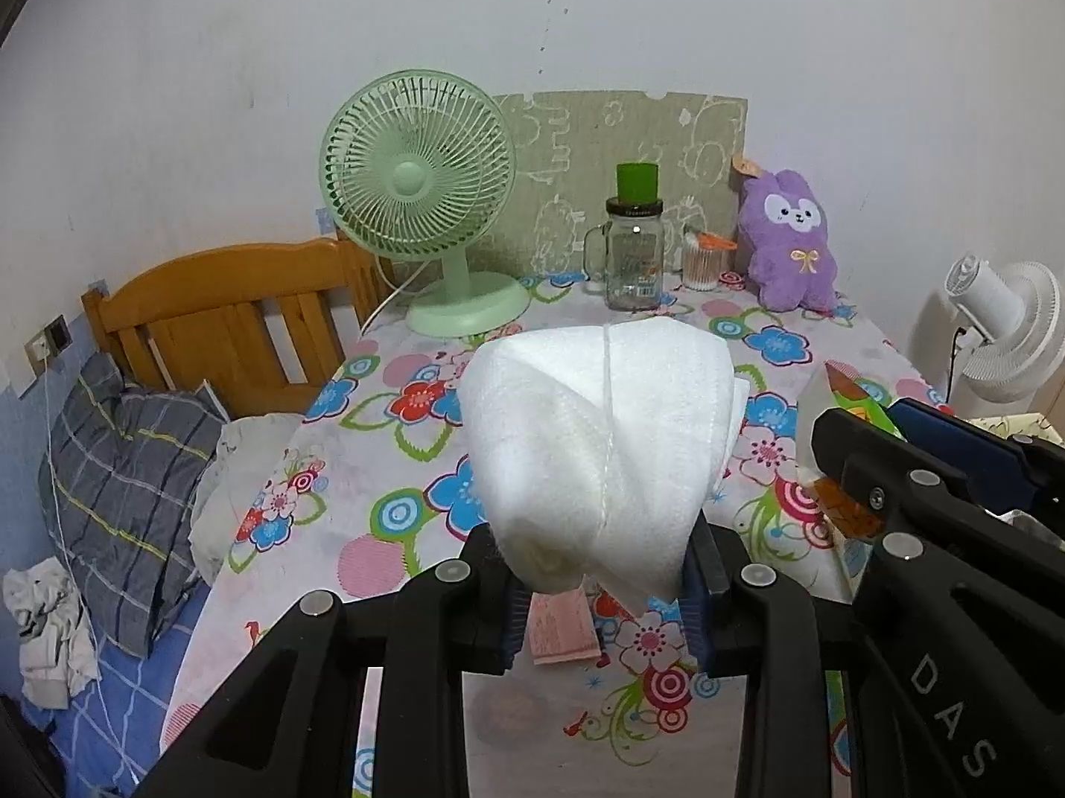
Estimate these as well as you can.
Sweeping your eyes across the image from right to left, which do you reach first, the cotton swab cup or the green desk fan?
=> The cotton swab cup.
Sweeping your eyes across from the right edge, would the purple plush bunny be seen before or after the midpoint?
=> Before.
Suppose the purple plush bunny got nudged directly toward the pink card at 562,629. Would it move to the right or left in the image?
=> Left.
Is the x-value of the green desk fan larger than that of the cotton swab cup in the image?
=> No.
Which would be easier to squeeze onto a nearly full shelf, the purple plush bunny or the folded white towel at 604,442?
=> The folded white towel.
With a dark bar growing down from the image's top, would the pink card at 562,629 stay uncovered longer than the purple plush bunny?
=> Yes.
